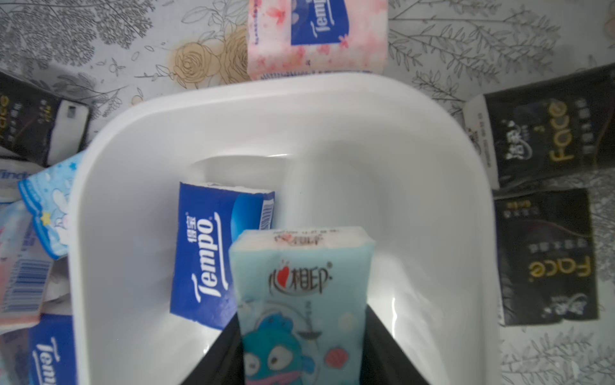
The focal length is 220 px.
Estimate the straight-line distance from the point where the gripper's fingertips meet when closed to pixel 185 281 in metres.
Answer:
0.071

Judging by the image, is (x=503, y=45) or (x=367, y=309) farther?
(x=503, y=45)

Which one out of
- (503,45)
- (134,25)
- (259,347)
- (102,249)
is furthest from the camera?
(134,25)

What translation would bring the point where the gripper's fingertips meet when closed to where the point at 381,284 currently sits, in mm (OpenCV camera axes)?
(48, 4, 41)

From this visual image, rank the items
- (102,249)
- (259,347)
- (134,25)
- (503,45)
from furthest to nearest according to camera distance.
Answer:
1. (134,25)
2. (503,45)
3. (102,249)
4. (259,347)

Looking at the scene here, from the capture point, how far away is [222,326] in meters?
0.115

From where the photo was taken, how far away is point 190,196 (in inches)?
4.66

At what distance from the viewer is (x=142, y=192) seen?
0.113 meters

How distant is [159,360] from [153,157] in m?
0.109

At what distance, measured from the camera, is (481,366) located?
74 millimetres

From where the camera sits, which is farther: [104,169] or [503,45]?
[503,45]

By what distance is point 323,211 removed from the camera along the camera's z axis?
141 millimetres

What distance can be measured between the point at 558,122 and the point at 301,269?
137 mm

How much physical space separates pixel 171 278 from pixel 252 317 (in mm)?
87

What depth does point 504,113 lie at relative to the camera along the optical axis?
0.107 meters

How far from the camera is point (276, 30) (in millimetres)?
112

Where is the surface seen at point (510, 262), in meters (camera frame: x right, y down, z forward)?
(0.103, 0.033, 0.108)

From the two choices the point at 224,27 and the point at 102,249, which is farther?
the point at 224,27

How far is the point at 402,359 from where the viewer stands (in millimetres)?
63

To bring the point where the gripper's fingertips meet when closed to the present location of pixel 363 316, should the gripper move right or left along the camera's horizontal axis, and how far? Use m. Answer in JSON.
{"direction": "right", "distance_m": 0.020}

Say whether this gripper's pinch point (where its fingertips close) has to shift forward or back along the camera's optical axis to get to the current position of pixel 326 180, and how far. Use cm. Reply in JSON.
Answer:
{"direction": "forward", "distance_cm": 4.6}

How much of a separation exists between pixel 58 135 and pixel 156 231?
0.330ft

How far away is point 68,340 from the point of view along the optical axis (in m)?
0.137

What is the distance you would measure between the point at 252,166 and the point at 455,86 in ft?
0.443

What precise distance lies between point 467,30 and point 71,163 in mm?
247

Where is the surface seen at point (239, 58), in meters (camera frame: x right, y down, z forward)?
(-0.044, -0.085, 0.146)

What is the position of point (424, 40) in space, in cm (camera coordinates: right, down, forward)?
(7.3, -8.6, 13.1)
